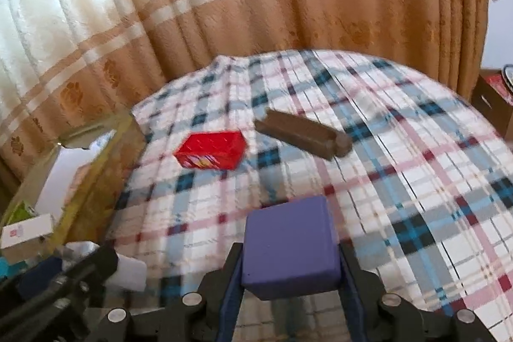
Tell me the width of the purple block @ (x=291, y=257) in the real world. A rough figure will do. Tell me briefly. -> The purple block @ (x=291, y=257): about 38 mm.
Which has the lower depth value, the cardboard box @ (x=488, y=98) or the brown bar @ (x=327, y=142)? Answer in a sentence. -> It's the brown bar.
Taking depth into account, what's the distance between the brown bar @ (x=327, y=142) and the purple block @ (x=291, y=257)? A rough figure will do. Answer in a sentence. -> I get 122 mm.
